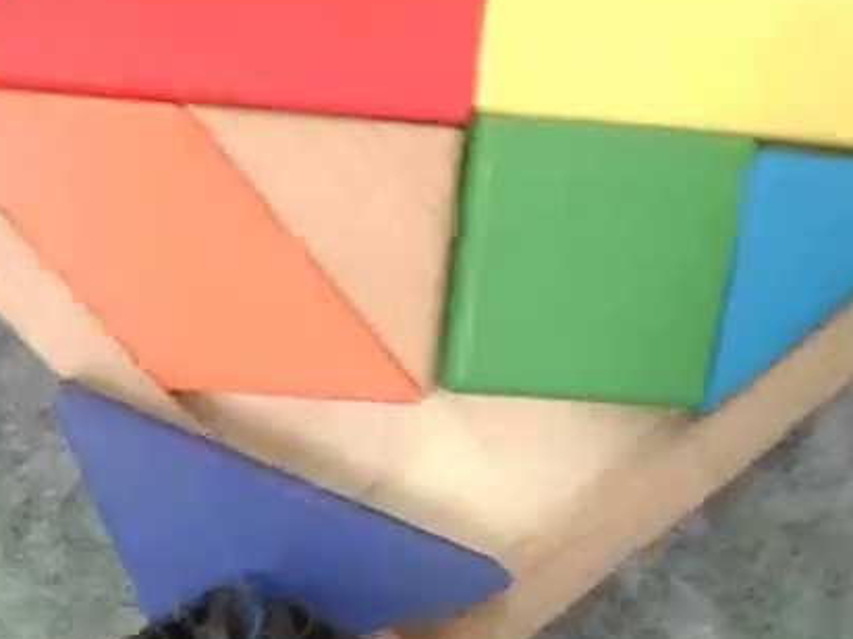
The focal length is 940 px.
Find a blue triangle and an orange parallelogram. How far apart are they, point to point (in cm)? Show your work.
Blue triangle: pixel (835, 231), depth: about 12.4 cm
Orange parallelogram: pixel (181, 260), depth: about 11.9 cm
Offset across the image: about 8.5 cm
Depth offset = 12.4 - 11.9 = 0.5 cm
Distance = sqrt(offset across the image^2 + depth offset^2) = sqrt(8.5^2 + 0.5^2) = 8.5 cm
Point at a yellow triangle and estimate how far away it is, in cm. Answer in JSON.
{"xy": [679, 42], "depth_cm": 11.5}
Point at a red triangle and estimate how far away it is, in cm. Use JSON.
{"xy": [241, 34], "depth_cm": 11.2}
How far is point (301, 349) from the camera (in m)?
0.122
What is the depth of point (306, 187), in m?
0.117
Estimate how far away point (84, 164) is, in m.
0.115
